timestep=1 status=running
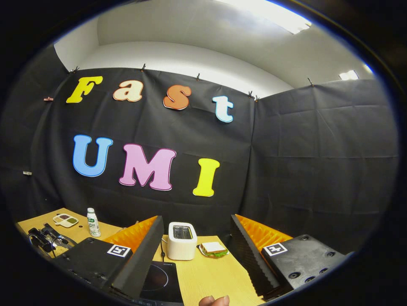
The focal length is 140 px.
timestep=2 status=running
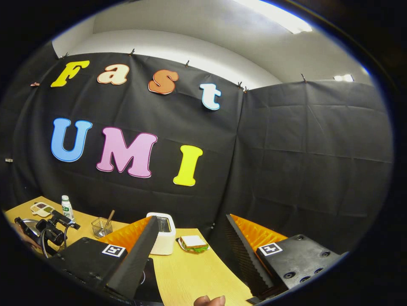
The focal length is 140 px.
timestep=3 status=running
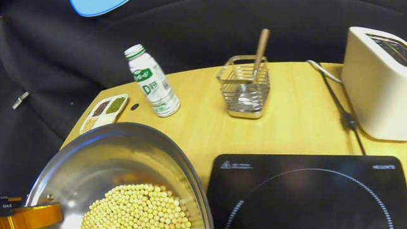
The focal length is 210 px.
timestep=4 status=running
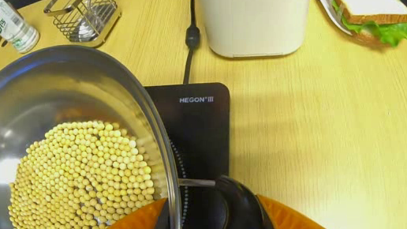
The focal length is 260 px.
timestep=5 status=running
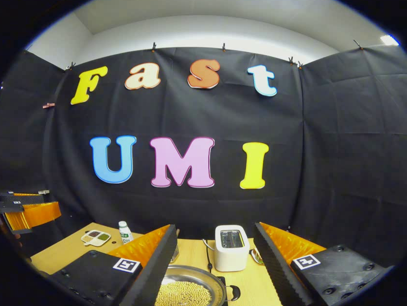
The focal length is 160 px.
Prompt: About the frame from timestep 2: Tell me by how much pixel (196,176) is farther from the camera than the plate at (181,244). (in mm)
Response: 455 millimetres.

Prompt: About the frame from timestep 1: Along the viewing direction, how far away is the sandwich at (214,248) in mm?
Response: 515 millimetres.

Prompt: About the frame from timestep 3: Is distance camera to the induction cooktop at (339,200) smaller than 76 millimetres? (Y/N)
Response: N.

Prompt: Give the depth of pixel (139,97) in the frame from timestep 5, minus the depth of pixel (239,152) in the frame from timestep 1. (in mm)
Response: -245 millimetres.

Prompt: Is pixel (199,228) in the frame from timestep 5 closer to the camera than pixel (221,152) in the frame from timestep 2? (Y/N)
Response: Y.

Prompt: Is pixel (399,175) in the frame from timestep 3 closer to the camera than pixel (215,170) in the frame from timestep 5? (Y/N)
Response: Y.

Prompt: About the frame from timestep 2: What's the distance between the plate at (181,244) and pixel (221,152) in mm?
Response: 793 millimetres.

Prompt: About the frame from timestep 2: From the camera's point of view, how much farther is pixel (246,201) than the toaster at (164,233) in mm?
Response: 495 millimetres.

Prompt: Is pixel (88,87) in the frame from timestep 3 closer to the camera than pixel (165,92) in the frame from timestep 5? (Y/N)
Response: Y.

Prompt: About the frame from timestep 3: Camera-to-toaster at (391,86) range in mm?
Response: 193 millimetres.

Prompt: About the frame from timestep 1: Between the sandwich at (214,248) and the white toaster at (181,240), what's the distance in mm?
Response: 201 millimetres.

